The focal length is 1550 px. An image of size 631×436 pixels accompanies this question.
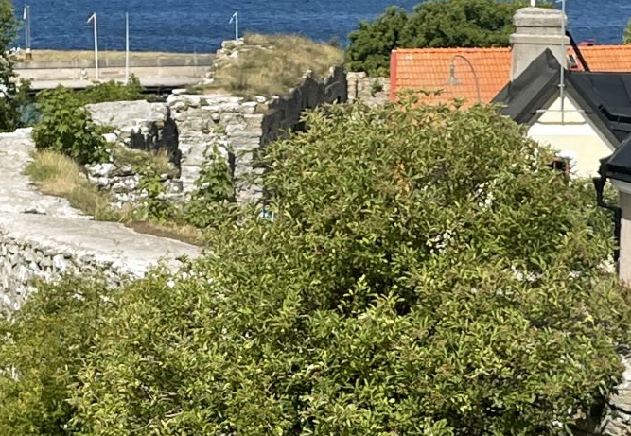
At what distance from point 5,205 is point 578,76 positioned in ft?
34.4

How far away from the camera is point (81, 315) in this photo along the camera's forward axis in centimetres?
1075

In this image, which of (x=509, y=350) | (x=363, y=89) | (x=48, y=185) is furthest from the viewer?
(x=363, y=89)

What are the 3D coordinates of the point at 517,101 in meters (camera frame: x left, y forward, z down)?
(-2.97, 22.89, -1.72)

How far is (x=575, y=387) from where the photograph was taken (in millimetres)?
7489

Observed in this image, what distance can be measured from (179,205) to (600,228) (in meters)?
6.32

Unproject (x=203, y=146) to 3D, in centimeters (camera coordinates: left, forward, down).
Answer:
(137, 1921, -89)

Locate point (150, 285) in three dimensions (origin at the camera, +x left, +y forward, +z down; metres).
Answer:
(0.94, 8.94, 0.39)

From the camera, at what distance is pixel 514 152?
824cm

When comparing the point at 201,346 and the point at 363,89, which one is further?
the point at 363,89

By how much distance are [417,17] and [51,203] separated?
4370cm

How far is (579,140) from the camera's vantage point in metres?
21.8

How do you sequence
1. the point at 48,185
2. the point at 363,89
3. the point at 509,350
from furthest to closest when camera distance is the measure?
1. the point at 363,89
2. the point at 48,185
3. the point at 509,350

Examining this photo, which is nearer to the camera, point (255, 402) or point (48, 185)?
point (255, 402)

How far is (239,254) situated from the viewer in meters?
8.23

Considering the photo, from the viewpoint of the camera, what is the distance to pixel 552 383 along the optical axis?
24.3ft

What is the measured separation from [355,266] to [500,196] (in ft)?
2.84

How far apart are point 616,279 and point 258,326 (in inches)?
77.7

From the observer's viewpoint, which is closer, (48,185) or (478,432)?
(478,432)

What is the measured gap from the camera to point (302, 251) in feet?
26.1

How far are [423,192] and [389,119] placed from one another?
61 centimetres

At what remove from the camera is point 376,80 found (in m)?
36.4

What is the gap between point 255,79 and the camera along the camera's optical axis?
2746 centimetres
